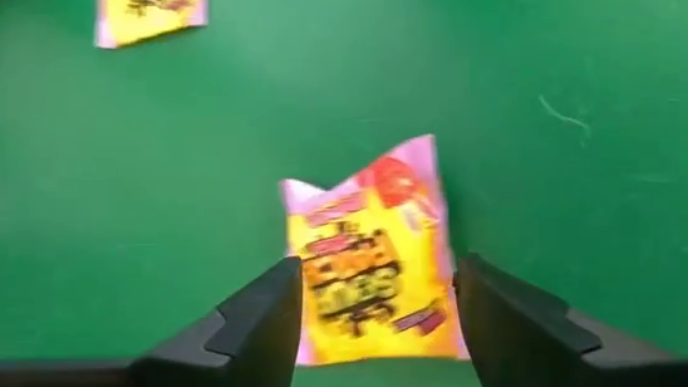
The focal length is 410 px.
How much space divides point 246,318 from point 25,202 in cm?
29.1

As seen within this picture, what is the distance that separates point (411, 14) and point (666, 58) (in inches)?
3.81

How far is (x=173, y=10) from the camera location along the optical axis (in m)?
0.24

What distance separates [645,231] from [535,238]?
3.4cm

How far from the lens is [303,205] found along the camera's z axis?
0.16 metres

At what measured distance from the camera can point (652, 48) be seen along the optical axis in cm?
14.1

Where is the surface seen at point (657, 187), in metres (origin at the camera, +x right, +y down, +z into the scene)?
(0.104, -0.002, 0.134)

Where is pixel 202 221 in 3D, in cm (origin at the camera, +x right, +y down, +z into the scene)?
(-7.3, 1.5, 21.0)

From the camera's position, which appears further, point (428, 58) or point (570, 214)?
point (428, 58)

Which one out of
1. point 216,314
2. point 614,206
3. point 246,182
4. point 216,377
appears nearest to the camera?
point 216,377

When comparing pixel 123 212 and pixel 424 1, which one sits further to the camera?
pixel 123 212

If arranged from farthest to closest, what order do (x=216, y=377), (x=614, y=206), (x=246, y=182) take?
(x=246, y=182)
(x=614, y=206)
(x=216, y=377)

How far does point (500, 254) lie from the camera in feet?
0.49

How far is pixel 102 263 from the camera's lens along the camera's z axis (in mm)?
236

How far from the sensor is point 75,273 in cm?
24.3

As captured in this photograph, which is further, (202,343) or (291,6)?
(291,6)

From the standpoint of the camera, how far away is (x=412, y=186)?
0.459 ft

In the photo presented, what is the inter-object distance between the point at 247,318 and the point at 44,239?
263 mm

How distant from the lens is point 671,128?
0.443ft

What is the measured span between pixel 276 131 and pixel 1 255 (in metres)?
0.23

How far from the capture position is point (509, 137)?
0.16 metres

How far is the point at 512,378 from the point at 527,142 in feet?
0.33

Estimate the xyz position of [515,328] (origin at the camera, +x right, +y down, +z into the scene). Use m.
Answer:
(0.031, 0.025, 0.074)
